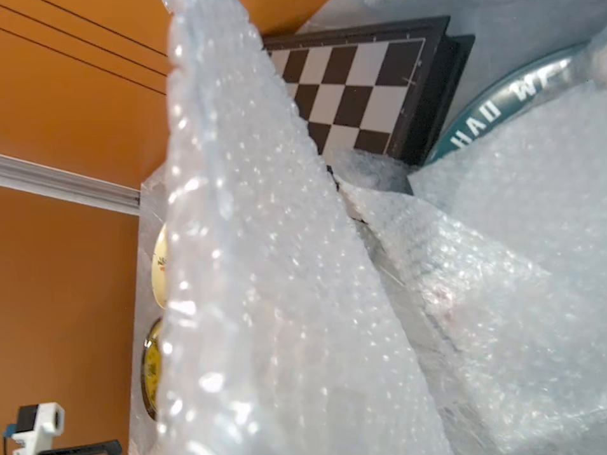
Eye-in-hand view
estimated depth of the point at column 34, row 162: 77.1cm.
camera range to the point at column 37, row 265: 74.0cm.
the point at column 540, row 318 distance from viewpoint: 26.6cm.
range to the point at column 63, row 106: 64.9cm.
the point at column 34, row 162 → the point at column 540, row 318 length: 85.1cm.
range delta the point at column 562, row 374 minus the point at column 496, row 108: -8.2cm.
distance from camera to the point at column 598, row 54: 28.9cm.
